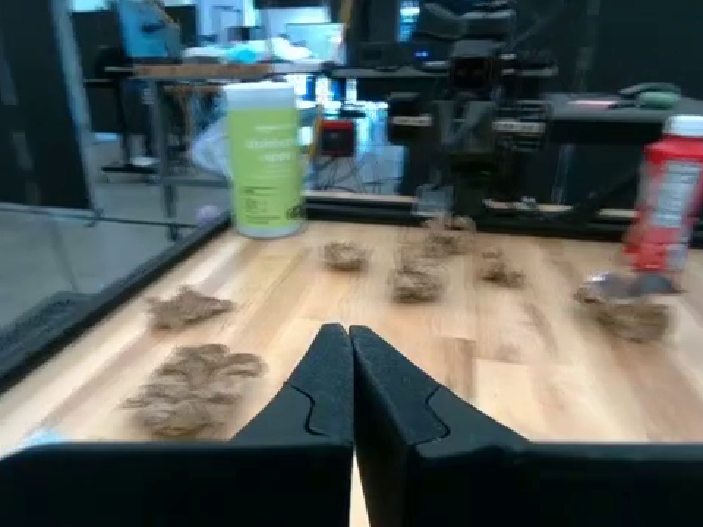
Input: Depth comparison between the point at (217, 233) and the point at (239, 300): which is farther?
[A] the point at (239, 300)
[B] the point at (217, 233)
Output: [B] the point at (217, 233)
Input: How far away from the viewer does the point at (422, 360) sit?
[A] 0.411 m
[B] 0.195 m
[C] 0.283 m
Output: [A] 0.411 m
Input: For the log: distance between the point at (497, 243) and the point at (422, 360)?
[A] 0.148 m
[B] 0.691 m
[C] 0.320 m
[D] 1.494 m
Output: [C] 0.320 m
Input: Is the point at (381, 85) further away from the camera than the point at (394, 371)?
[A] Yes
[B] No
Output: [A] Yes
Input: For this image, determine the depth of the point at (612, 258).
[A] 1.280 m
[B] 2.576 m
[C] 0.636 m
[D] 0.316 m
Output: [C] 0.636 m
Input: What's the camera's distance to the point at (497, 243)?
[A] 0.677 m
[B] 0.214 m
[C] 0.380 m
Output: [A] 0.677 m
